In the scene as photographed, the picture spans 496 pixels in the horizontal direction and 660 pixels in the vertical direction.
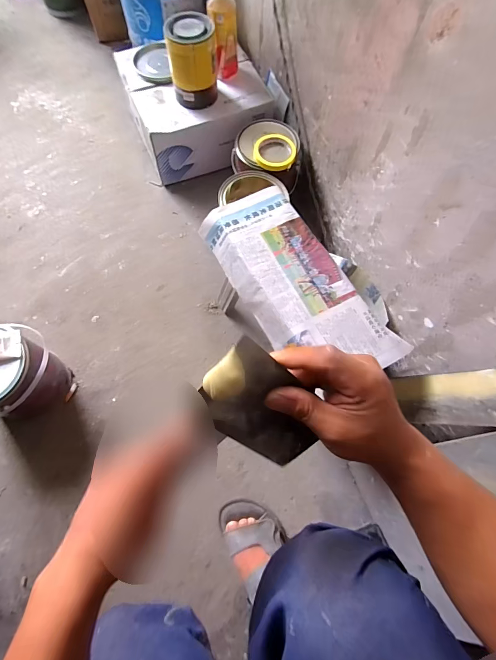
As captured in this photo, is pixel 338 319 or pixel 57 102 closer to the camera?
pixel 338 319

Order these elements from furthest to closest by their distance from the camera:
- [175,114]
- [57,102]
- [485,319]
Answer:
[57,102] > [175,114] > [485,319]

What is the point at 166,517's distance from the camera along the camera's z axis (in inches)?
25.60

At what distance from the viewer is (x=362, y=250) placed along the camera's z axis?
2.484 ft

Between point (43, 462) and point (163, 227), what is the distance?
0.639 meters

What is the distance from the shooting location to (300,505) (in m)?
0.687

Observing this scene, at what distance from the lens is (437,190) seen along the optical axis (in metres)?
0.525

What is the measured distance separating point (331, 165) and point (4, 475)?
0.986 m

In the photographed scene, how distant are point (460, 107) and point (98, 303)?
2.561 ft

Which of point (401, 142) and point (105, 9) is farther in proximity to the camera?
point (105, 9)

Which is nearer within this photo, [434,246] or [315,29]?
[434,246]

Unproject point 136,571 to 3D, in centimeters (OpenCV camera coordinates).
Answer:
(-21.0, 45.8, 60.4)

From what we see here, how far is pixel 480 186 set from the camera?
18.07 inches

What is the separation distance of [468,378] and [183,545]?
23.96 inches

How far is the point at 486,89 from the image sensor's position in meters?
0.410

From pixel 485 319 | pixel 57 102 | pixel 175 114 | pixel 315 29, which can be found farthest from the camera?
pixel 57 102

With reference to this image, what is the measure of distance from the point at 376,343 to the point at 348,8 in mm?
575

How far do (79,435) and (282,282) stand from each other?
552mm

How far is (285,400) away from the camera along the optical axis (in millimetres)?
236

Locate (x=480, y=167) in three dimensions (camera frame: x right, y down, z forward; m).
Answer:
(0.313, -0.219, 0.450)

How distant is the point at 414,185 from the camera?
56.3 cm

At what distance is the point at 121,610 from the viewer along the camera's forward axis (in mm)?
444

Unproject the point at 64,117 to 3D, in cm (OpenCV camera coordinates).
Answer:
(-58.4, -68.0, 103.3)
